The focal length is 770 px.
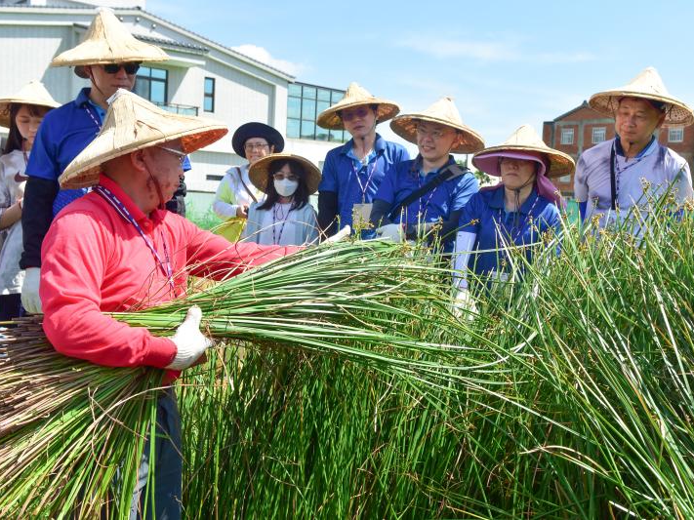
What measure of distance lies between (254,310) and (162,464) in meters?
0.48

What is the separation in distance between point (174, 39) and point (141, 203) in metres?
25.6

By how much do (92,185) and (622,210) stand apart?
2.35 meters

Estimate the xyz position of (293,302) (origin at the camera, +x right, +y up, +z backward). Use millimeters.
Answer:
(-135, -108, -1949)

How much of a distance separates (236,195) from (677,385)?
160 inches

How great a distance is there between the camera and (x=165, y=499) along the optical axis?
6.67 feet

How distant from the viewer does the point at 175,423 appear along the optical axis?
203 centimetres

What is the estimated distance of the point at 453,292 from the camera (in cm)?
246

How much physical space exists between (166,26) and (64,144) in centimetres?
2419

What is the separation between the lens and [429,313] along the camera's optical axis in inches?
89.7

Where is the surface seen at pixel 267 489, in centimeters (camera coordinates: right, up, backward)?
(-22, -64, -217)

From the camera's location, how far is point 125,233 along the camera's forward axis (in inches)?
78.5

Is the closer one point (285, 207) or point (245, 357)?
point (245, 357)

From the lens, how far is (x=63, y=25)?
78.3 ft

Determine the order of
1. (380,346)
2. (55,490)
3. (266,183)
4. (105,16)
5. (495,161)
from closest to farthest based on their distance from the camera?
(55,490), (380,346), (105,16), (495,161), (266,183)

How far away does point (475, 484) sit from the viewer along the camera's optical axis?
2.01 metres

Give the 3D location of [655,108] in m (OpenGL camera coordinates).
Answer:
(1.49, 0.73, -3.72)

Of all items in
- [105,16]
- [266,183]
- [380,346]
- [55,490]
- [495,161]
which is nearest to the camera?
[55,490]

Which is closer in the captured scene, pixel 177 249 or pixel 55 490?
pixel 55 490

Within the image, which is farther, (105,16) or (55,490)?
(105,16)

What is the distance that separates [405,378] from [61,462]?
32.5 inches

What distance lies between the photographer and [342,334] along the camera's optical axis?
191cm

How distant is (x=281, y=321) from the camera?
1943 millimetres
